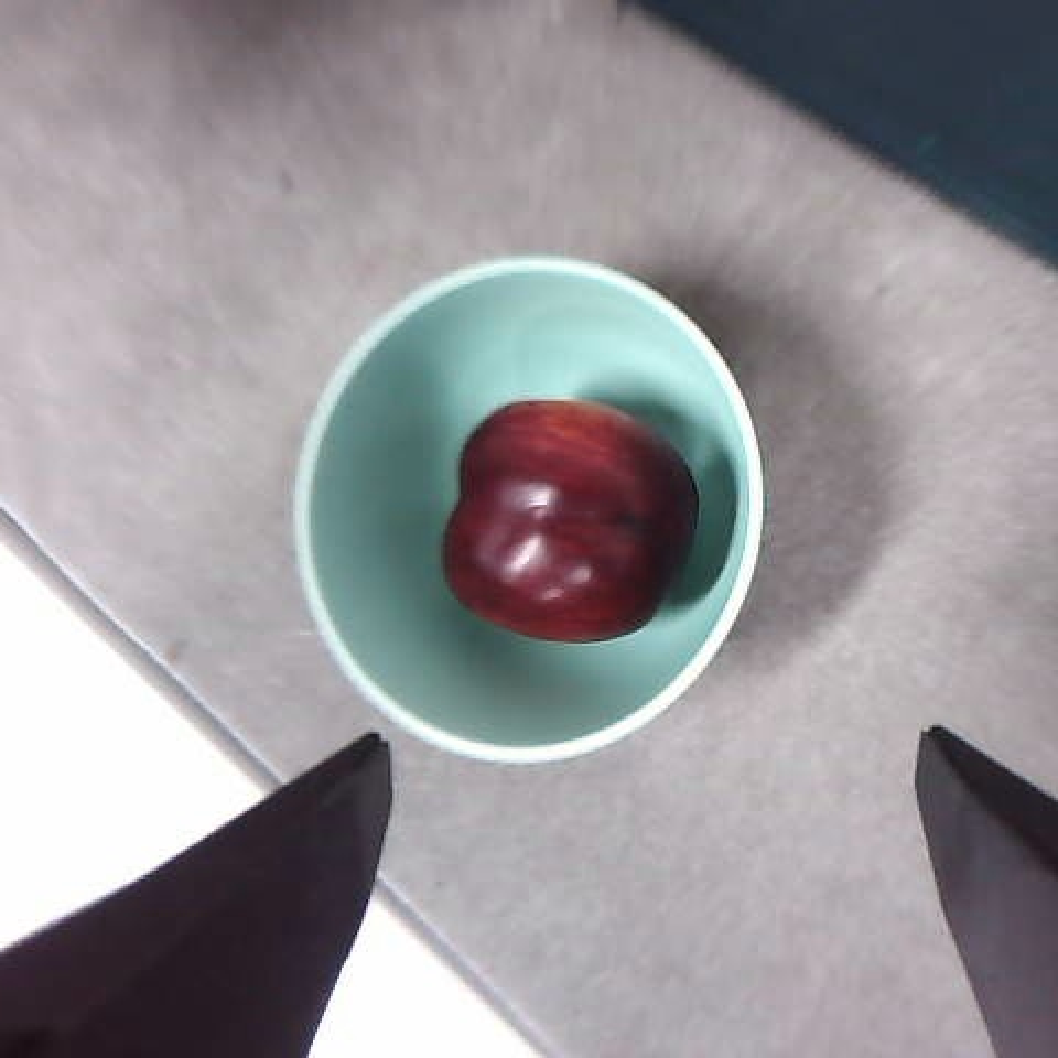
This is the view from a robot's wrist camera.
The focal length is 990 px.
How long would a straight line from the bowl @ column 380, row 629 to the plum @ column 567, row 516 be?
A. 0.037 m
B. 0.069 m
B
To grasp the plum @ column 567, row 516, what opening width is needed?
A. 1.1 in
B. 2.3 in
B
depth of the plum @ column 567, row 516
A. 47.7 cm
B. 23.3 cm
B
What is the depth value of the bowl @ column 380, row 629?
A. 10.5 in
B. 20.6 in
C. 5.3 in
A
